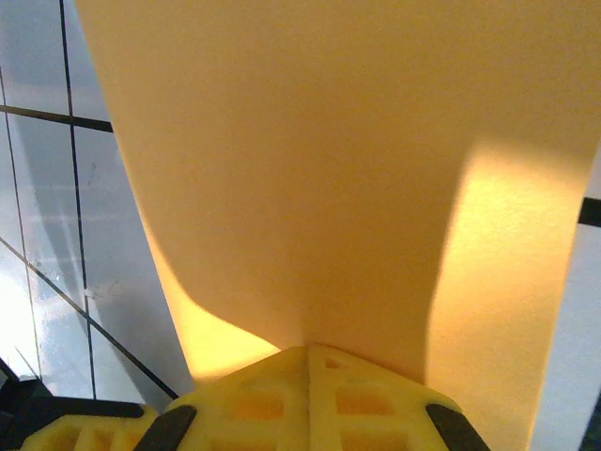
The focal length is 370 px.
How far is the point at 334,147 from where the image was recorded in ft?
0.219

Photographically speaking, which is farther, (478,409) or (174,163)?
(174,163)

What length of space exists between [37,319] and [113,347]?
4.99 inches

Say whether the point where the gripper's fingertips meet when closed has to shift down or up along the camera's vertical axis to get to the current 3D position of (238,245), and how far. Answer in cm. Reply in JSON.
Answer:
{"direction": "up", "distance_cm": 3.1}

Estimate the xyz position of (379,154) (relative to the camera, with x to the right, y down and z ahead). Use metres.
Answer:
(0.013, -0.013, 0.062)

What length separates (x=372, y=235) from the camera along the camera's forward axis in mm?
68

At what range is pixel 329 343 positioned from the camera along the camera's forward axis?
81 millimetres

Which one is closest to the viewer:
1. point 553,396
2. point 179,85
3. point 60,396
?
point 553,396

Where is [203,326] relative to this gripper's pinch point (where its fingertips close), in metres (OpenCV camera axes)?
(-0.030, -0.006, 0.015)

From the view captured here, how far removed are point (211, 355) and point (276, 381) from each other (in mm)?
44

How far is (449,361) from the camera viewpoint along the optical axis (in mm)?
67

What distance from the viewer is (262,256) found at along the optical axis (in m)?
0.085

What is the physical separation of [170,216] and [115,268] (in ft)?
0.258

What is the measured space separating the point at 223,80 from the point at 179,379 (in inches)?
4.44

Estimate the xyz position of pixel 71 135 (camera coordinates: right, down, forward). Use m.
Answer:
(-0.104, -0.043, 0.168)

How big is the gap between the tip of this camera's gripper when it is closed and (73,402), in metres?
0.094

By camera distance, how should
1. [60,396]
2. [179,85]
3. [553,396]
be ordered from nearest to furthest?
[553,396]
[179,85]
[60,396]

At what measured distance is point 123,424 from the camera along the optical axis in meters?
0.128

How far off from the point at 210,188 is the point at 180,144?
0.014 metres

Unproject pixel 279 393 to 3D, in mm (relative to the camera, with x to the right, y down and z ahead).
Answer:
(-4, 31, 69)

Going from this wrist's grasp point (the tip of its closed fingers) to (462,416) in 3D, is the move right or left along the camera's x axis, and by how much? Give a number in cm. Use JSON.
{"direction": "right", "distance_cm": 2.4}

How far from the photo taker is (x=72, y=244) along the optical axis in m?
0.190

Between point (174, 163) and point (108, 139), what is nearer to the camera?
point (174, 163)

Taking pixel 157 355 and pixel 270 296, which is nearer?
pixel 270 296

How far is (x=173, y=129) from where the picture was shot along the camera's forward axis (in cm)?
9.1

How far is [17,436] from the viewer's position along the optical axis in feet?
0.386

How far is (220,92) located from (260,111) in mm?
12
